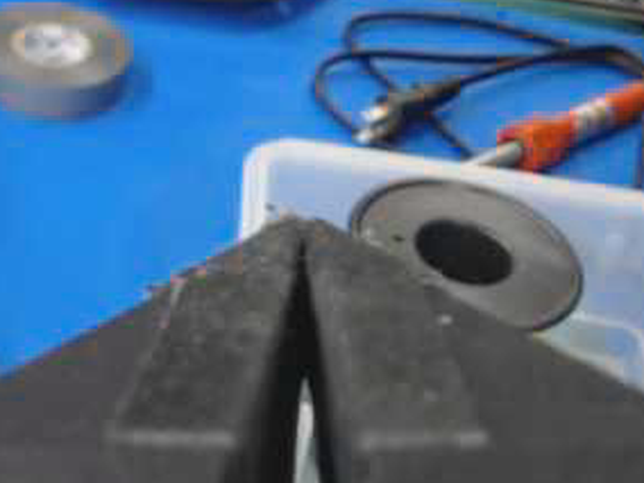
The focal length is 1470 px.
1. What's the depth to the spot at x=622, y=128, in centimetres? Leave out the unit.
71.7
2. How far is it from the spot at x=602, y=223 over to the spot at x=622, y=128, in centimetres? Leave out the unit.
19.1
3. For this image, determine the depth of the spot at x=291, y=53. (Unit: centimetres) Leave out the unit.
71.1
